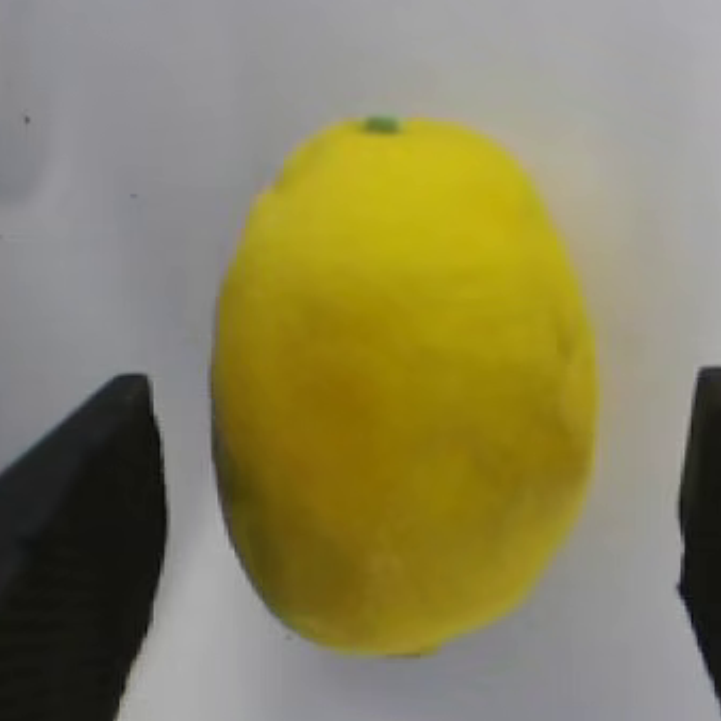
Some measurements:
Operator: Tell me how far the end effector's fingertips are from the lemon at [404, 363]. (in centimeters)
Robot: The lemon at [404, 363] is 1.3 cm away.
